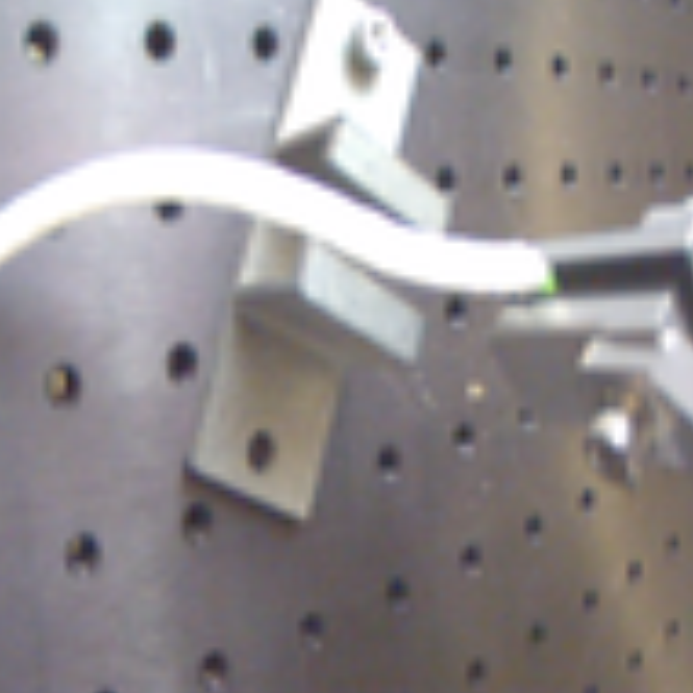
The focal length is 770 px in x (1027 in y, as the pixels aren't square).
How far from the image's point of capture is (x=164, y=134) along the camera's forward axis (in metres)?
0.151

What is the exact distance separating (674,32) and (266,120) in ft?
0.583

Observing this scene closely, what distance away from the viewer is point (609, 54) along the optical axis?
23.6 centimetres

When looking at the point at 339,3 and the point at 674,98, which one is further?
the point at 674,98

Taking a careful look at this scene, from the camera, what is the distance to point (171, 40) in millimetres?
154

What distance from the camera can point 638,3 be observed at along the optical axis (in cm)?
24.6

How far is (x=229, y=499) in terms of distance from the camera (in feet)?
0.528

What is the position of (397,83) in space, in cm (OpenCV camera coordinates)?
(1.2, -4.8, 18.1)

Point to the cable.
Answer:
(105,178)

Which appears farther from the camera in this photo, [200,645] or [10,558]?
[200,645]

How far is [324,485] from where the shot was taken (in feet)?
0.573

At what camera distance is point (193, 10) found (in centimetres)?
15.4

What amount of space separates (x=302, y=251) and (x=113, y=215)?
0.039 m

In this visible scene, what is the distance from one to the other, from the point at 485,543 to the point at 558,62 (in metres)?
0.111

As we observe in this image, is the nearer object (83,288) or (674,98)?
(83,288)

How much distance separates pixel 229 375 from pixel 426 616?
75 millimetres

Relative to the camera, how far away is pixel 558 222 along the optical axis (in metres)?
0.220

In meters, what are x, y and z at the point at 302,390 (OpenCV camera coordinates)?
(-0.009, 0.007, 0.167)
